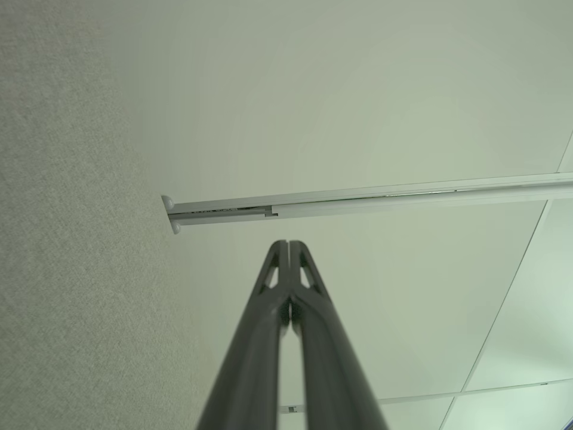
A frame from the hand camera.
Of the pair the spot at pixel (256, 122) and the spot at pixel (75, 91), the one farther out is the spot at pixel (256, 122).
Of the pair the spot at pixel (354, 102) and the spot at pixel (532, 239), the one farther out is the spot at pixel (532, 239).
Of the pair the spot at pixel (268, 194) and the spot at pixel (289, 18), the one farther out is the spot at pixel (268, 194).
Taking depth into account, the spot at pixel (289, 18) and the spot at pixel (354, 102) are 0.192 metres apart.
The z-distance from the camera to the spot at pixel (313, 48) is 0.531 metres.
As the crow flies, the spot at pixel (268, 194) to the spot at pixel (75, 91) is 0.482 metres.
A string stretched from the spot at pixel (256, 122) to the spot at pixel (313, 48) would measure 0.178 metres.
